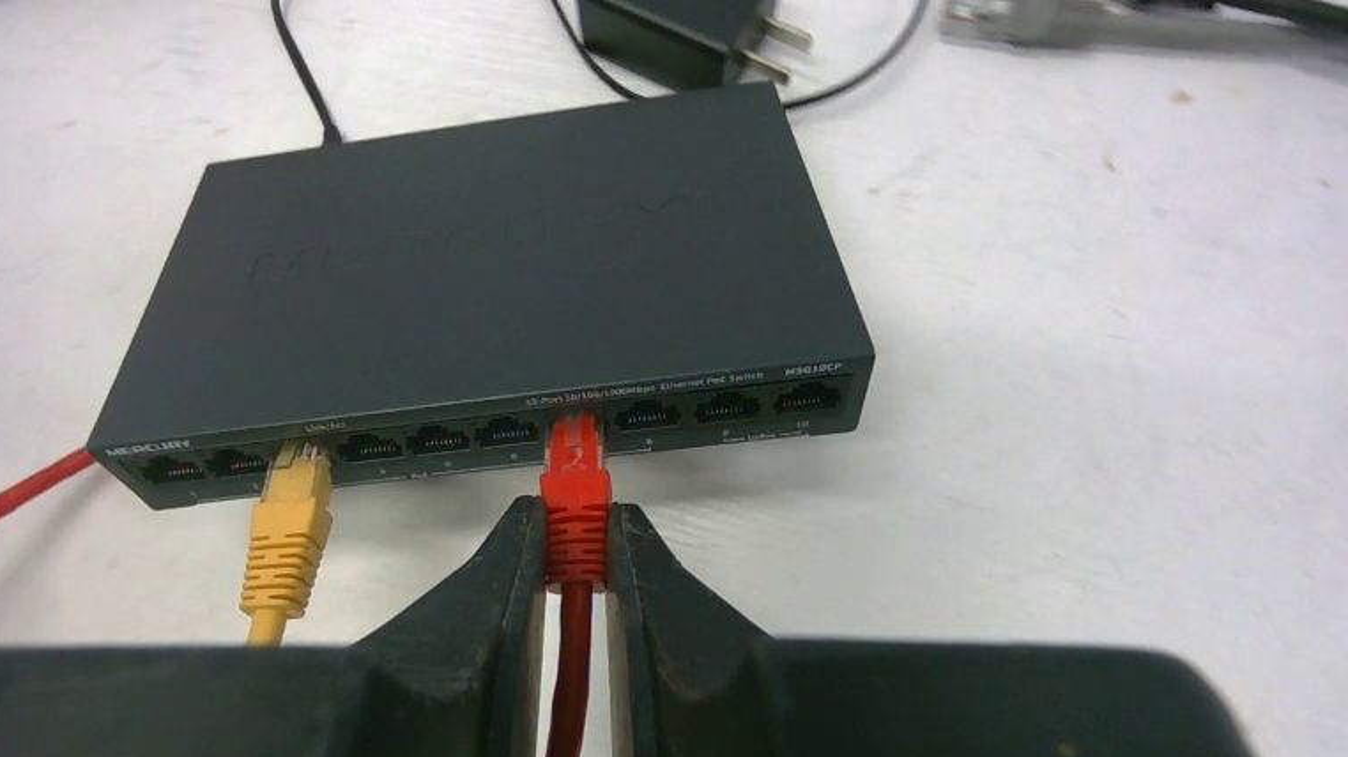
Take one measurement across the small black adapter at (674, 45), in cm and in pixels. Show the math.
True size: about 6.7 cm
Opposite edges: (586, 45), (809, 45)
Size in pixels = 809 - 586 = 223 px
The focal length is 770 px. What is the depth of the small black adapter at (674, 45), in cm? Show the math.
Depth = focal length * true size / size in pixels = 770 * 6.7 / 223 = 23.1 cm
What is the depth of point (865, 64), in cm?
22.9
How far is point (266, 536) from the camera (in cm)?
14.5
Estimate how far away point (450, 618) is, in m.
0.09
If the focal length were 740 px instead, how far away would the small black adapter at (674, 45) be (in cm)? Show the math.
Depth = focal length * true size / size in pixels = 740 * 6.7 / 223 = 22.2 cm
